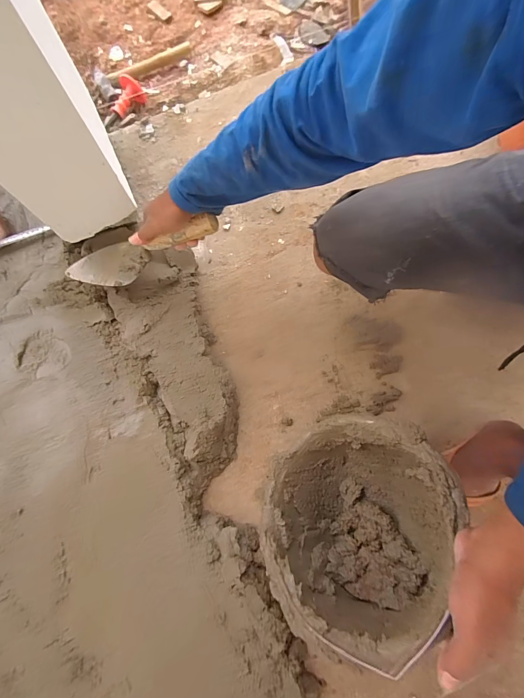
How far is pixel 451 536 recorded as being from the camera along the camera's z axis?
33.1cm

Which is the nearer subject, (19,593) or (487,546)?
(487,546)

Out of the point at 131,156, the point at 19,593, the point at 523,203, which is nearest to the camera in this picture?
the point at 523,203

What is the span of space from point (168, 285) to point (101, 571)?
48.9cm

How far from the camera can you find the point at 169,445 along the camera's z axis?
0.544m

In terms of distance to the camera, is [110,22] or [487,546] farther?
[110,22]

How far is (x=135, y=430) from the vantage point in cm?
55.2

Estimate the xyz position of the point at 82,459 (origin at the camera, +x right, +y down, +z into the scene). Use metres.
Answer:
(-0.303, 0.186, 0.548)

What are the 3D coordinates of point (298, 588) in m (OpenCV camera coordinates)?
(0.044, 0.286, 0.388)

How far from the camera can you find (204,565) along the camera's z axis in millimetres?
505

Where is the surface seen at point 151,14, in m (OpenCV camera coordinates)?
(-0.388, -1.174, 1.139)

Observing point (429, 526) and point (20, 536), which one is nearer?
point (429, 526)

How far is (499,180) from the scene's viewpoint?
39.0 centimetres

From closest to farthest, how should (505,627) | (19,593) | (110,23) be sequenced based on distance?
(505,627) < (19,593) < (110,23)

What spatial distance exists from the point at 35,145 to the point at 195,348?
0.358 m

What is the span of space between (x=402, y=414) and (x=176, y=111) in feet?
2.766

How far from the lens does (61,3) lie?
4.049ft

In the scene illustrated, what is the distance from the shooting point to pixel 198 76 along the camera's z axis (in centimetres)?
102.6

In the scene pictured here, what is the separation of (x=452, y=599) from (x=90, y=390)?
0.573m

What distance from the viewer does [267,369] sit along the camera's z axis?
62.0cm

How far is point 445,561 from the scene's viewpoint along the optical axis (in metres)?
0.349

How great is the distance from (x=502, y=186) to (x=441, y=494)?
36.4 centimetres

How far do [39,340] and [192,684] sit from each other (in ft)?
1.984
